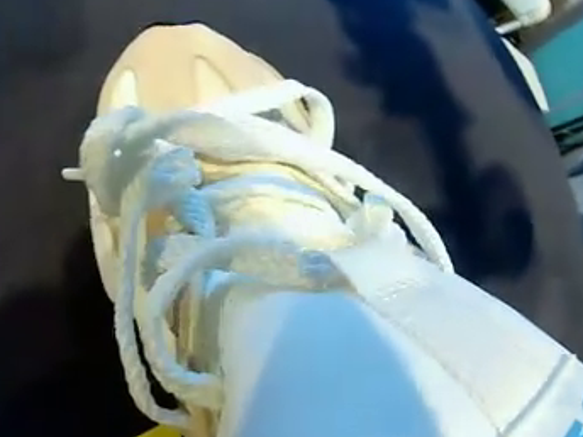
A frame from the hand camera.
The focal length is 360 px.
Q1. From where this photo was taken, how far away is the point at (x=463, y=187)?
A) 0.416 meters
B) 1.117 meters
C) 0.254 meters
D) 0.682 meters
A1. C

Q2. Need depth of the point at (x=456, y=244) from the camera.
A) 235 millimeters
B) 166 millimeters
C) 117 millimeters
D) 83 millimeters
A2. A

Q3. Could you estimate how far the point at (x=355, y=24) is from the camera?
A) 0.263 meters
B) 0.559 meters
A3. A

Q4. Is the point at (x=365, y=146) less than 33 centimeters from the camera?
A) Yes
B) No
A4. A

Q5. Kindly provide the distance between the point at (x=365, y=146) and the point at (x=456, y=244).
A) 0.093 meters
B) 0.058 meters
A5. A

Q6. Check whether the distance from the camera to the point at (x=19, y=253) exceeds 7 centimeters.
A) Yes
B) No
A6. A

